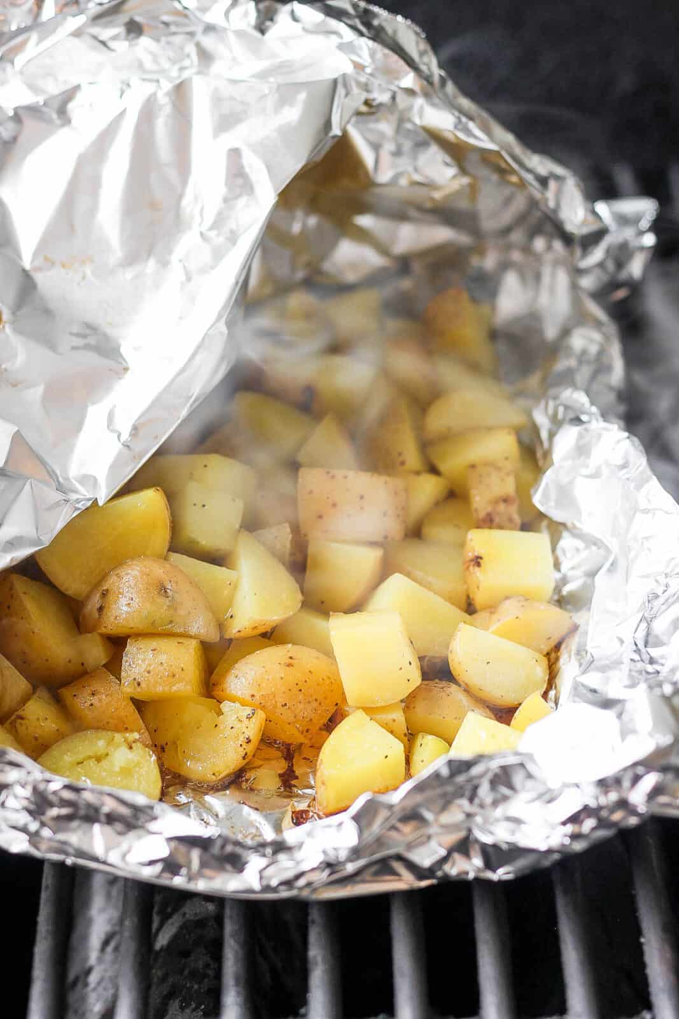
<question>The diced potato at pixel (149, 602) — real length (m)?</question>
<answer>0.04 m</answer>
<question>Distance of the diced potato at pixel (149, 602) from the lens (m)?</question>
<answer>0.39 m</answer>
